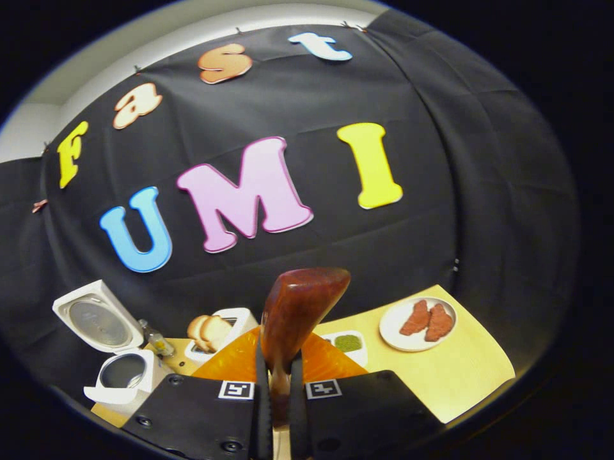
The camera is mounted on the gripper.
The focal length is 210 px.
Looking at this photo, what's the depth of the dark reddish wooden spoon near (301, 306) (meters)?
0.07
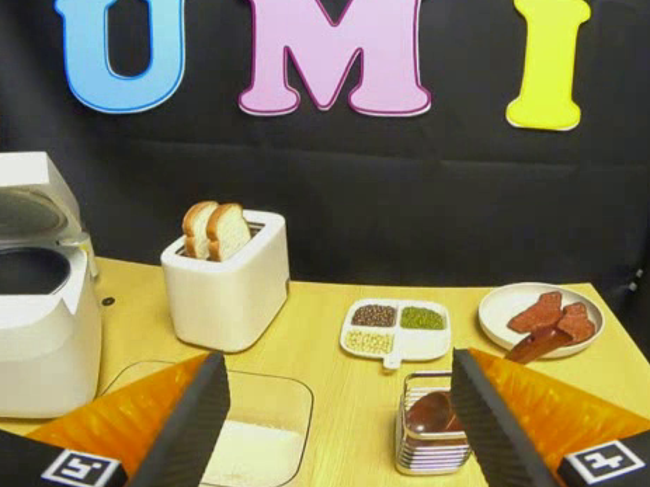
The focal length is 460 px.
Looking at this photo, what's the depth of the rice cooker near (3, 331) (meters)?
0.34
